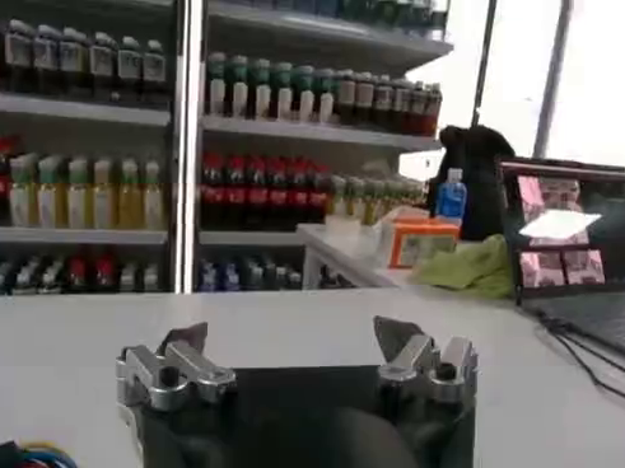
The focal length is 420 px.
Q1. depth of the surface at (461, 332)
Tell me briefly.
A1. 1.8 feet.

Q2. what is the distance from camera to the surface at (523, 97) minus the distance to the table near (24, 368)
Tell me briefly.
A2. 6.8 feet more distance.

Q3. Going by depth from the camera, is the surface at (443, 23) the nearer one relative to the surface at (157, 291)? Answer yes or no.
A3. no

Q4. how far is the surface at (308, 29) from the table near (24, 368) in real life
Tell me briefly.
A4. Estimated: 4.3 feet.

Q5. Tell me the distance from the camera to the surface at (341, 160). Tell me briefly.
A5. Somewhere near 6.0 feet.

Q6. Give me the depth of the surface at (308, 29). Tell me briefly.
A6. Looks like 4.5 feet.

